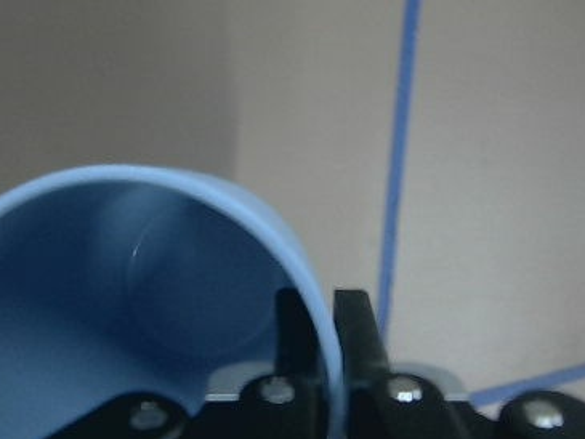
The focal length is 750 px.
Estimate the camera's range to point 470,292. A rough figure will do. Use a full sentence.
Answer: As far as I can tell, point 470,292 is 0.40 metres from the camera.
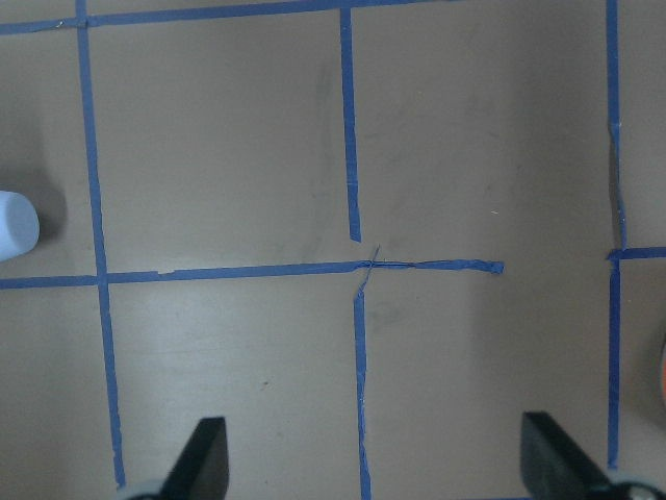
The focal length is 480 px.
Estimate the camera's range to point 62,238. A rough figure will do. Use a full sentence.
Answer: As far as I can tell, point 62,238 is 0.46 metres from the camera.
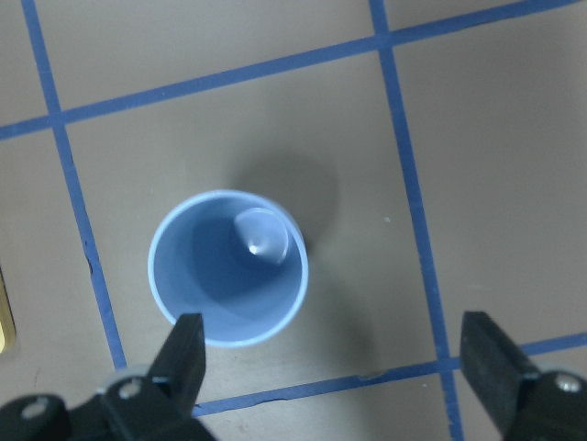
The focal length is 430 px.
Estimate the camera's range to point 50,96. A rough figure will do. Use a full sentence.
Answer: As far as I can tell, point 50,96 is 0.30 metres from the camera.
